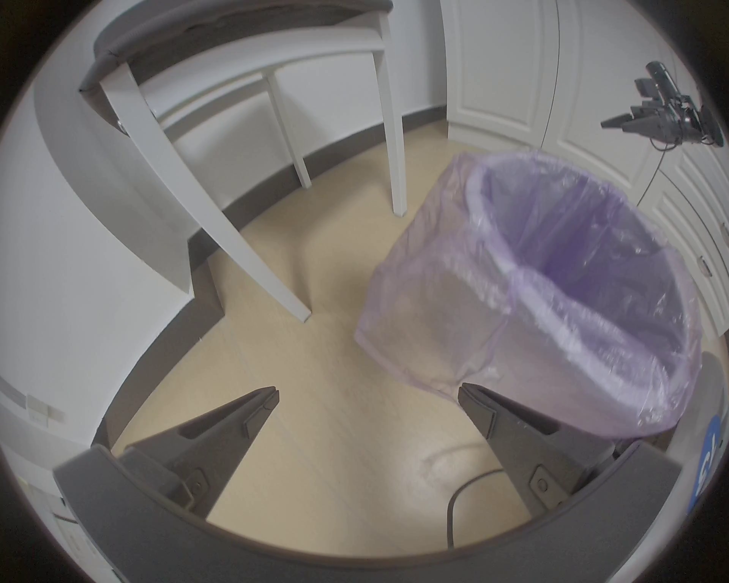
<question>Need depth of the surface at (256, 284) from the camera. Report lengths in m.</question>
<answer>0.427 metres.</answer>
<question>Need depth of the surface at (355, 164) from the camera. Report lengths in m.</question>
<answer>0.658 metres.</answer>
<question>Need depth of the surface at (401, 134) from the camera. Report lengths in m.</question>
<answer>0.300 metres.</answer>
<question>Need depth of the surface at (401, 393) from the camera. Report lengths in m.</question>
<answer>0.266 metres.</answer>
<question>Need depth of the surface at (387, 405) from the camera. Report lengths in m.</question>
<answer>0.261 metres.</answer>
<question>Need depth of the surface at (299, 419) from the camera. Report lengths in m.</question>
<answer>0.267 metres.</answer>
